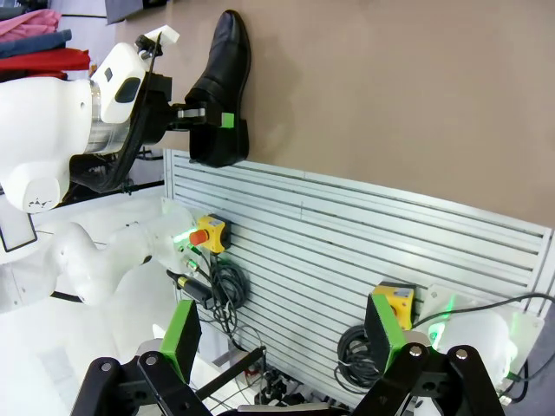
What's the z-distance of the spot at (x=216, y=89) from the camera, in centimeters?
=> Depth: 44.7 centimetres.
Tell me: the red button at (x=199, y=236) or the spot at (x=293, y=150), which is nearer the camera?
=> Should be the spot at (x=293, y=150).
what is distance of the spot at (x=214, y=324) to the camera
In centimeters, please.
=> About 98.9 centimetres from the camera.
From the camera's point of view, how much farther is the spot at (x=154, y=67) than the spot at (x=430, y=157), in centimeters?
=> About 29.9 centimetres.
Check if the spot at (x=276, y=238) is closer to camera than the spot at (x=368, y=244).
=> No.
